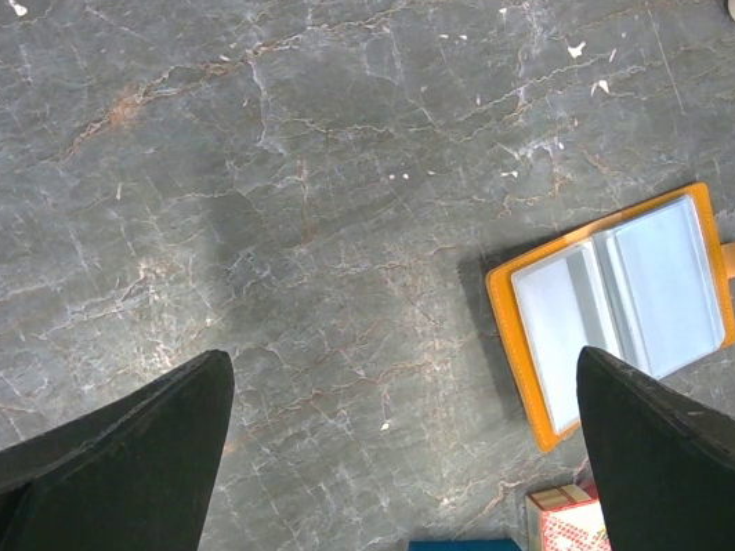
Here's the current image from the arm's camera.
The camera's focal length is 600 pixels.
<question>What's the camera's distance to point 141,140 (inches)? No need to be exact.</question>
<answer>11 inches.</answer>
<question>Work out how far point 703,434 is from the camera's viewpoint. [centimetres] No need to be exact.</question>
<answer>9 centimetres.</answer>
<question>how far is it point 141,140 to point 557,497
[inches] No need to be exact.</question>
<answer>11 inches.</answer>
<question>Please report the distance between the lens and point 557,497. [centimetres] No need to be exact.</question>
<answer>33 centimetres.</answer>
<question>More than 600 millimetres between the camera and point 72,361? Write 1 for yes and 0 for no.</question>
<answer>0</answer>
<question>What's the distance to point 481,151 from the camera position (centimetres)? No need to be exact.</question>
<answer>31 centimetres.</answer>
